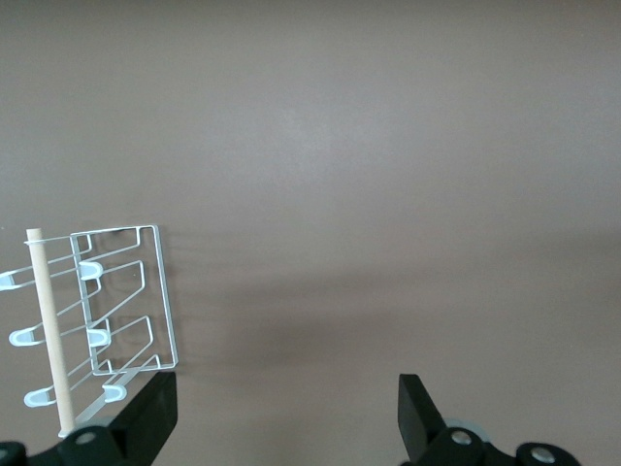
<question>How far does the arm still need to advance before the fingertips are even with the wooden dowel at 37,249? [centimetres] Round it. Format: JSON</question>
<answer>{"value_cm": 25}</answer>
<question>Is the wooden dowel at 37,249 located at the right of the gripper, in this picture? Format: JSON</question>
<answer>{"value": false}</answer>
